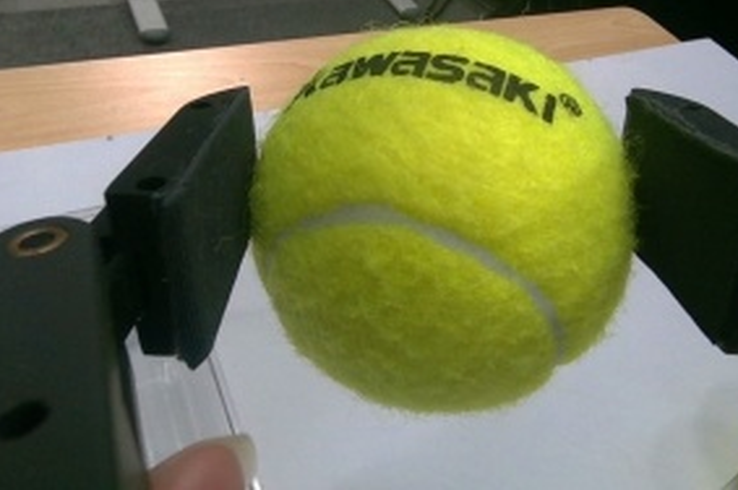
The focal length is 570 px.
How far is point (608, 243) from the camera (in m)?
0.075
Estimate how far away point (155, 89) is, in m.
0.389
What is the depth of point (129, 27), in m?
1.509
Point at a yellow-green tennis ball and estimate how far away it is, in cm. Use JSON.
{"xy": [442, 188], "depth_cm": 6.6}
